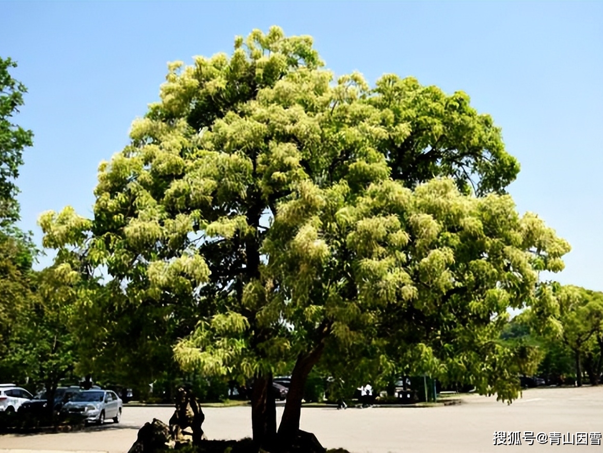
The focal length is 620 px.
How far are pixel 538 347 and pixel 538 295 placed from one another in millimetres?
1246

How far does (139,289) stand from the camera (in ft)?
32.5

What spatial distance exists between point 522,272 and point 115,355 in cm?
710

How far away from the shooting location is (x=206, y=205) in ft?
33.8

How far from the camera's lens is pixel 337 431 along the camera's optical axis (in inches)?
797

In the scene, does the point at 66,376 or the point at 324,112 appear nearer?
the point at 324,112

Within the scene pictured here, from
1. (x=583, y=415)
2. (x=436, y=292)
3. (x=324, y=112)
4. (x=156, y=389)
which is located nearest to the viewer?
(x=436, y=292)

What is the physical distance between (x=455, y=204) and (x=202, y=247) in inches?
181

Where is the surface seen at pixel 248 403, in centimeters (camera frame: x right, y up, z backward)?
(-367, -1228, -4315)

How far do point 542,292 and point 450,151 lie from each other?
11.7ft

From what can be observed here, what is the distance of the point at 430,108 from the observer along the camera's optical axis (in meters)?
10.9

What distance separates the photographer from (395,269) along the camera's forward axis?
27.8 feet

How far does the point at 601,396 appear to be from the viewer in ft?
121

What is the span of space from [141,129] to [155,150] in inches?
35.1

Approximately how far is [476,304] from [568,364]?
60.3 meters

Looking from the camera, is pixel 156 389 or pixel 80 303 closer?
pixel 80 303

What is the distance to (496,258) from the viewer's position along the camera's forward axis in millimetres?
9062

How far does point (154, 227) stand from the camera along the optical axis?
9.51m

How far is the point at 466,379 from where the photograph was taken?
9.34 meters

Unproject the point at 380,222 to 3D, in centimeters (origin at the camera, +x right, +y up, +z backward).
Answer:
(109, 5, -861)

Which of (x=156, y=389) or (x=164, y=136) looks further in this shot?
(x=156, y=389)

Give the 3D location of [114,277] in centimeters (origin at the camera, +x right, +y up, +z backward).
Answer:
(-303, -83, -1009)

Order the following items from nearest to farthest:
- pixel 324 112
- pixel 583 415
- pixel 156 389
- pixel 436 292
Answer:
1. pixel 436 292
2. pixel 324 112
3. pixel 583 415
4. pixel 156 389
